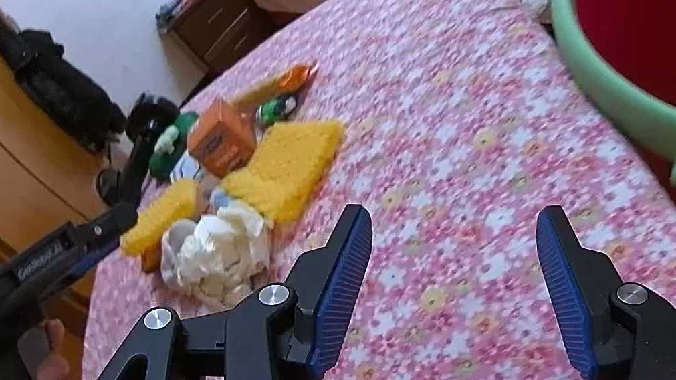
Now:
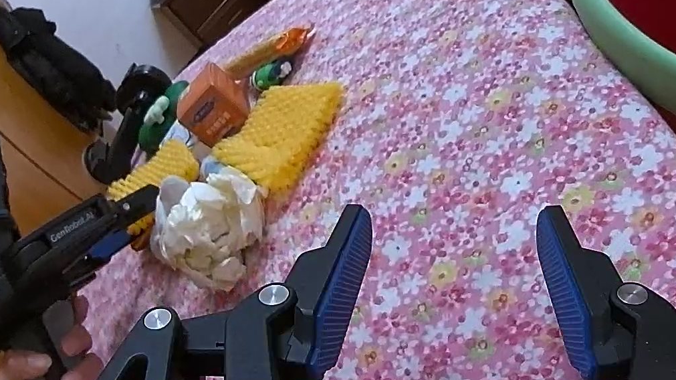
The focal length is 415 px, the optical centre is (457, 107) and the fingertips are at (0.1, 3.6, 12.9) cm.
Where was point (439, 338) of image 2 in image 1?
[429, 357]
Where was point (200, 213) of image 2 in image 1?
[213, 245]
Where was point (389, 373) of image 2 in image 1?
out of view
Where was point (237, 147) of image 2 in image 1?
[244, 180]
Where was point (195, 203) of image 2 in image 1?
[208, 236]
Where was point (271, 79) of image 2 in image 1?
[276, 114]
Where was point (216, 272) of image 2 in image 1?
[228, 298]
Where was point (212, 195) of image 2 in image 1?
[223, 228]
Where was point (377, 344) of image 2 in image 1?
[374, 362]
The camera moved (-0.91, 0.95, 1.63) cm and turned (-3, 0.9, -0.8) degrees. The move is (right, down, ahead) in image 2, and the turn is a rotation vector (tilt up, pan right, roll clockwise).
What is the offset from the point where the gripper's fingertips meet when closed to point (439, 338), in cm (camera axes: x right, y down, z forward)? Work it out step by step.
In image 1: (429, 357)
Lens distortion: too large to triangulate
Estimated depth ≈ 14.1 cm
Right of the camera ≈ -0.7 cm
Down from the camera ≈ 8.8 cm
Offset = (right, down, depth) − fingertips = (-0.7, 8.8, 14.1) − (0.1, 3.6, 12.9) = (-0.8, 5.2, 1.2) cm
Between the fingers? no
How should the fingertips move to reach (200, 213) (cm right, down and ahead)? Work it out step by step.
In image 1: (213, 245)
Lens distortion: too large to triangulate
Estimated depth ≈ 18.0 cm
Right of the camera ≈ -13.4 cm
Down from the camera ≈ 5.5 cm
Offset = (right, down, depth) − fingertips = (-13.4, 5.5, 18.0) − (0.1, 3.6, 12.9) = (-13.5, 1.9, 5.1) cm
Between the fingers? no
